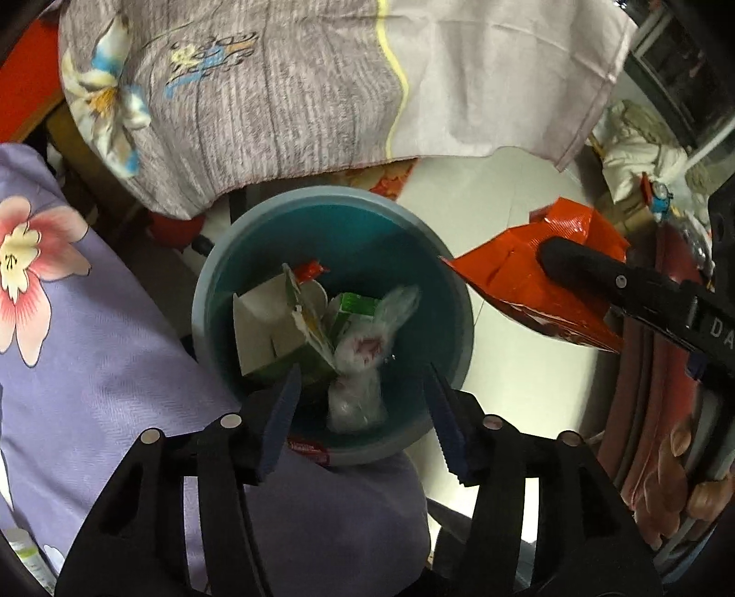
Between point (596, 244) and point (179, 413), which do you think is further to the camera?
point (179, 413)

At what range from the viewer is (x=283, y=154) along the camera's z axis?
0.756 ft

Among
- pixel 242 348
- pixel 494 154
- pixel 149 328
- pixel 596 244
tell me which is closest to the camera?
pixel 596 244

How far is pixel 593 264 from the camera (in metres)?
0.082

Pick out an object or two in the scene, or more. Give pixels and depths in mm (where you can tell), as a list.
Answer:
- purple flowered tablecloth [92, 358]
- crumpled clear plastic bag [363, 368]
- grey patterned cloth [276, 92]: 217 mm
- teal bin [216, 294]: 207 mm

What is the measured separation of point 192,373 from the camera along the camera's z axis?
0.139m

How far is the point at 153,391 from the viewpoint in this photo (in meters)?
0.112

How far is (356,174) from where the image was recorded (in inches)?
26.72

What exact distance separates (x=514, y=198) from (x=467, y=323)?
95.9 centimetres

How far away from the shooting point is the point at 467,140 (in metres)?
0.381

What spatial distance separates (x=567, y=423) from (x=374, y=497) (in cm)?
90.7

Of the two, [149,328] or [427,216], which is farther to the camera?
[427,216]

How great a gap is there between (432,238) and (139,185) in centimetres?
42.5

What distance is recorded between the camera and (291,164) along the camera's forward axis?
0.788ft

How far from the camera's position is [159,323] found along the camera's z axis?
0.155 m

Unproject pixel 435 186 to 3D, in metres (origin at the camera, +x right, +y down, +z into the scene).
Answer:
(0.249, -0.369, 0.853)

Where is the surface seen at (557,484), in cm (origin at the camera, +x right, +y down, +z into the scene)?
(5.2, 4.8, 4.8)

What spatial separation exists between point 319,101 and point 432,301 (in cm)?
23.4
